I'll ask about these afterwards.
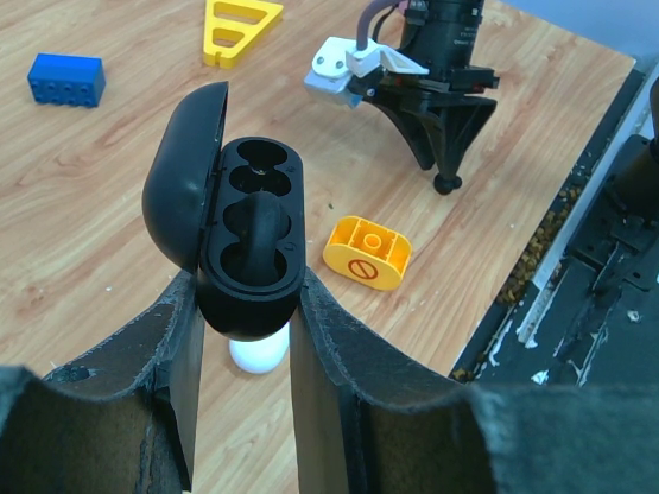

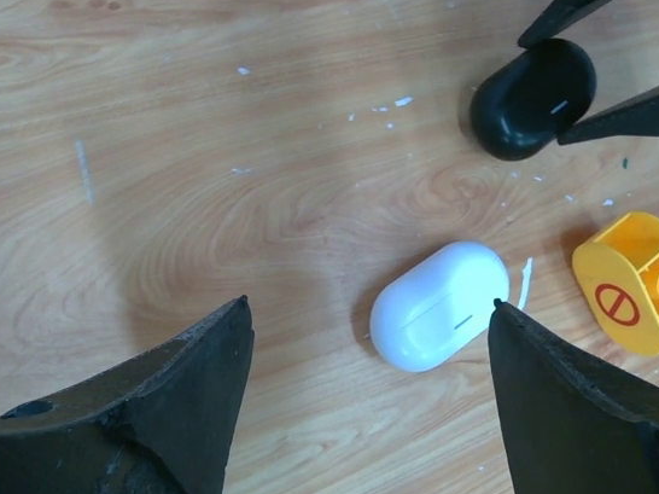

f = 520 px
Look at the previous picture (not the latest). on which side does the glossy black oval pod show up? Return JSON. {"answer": "left"}
